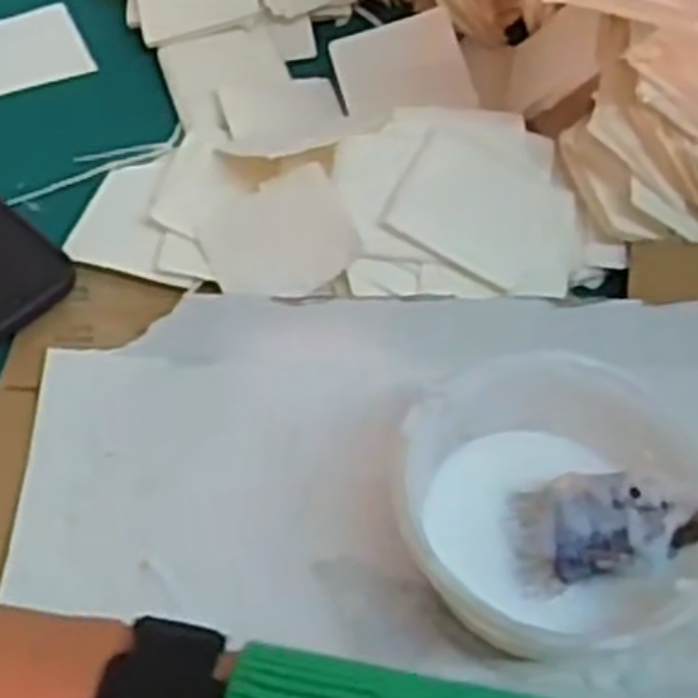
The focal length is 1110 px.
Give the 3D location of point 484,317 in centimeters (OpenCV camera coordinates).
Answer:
(6.0, -1.5, 50.1)

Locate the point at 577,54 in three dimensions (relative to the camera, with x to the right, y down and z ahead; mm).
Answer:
(118, -153, 575)

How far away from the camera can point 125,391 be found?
479 millimetres

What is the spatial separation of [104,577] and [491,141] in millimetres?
275

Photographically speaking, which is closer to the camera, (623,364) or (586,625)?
(586,625)

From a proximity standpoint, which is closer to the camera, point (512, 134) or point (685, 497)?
point (685, 497)

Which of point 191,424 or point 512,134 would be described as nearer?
point 191,424

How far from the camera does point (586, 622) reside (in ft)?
1.33

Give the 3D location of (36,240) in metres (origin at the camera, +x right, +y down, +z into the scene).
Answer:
(-0.149, -0.051, 0.521)

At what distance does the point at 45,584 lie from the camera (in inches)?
16.57

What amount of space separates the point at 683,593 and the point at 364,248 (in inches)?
7.92

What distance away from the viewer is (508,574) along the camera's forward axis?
421mm

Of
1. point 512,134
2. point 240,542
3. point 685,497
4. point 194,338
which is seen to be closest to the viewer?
point 685,497

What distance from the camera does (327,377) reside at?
0.48m

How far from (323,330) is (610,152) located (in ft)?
0.57

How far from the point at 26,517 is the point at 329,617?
0.411 feet

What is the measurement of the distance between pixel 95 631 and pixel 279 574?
149mm

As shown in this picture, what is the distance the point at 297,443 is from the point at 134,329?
9.3 centimetres

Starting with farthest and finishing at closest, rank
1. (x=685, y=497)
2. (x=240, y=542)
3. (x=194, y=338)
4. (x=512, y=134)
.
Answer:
1. (x=512, y=134)
2. (x=194, y=338)
3. (x=240, y=542)
4. (x=685, y=497)

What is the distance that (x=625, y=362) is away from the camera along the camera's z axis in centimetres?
51.0

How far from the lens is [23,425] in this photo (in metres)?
0.47

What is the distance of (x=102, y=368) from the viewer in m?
0.48

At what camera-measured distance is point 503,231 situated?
0.53 meters
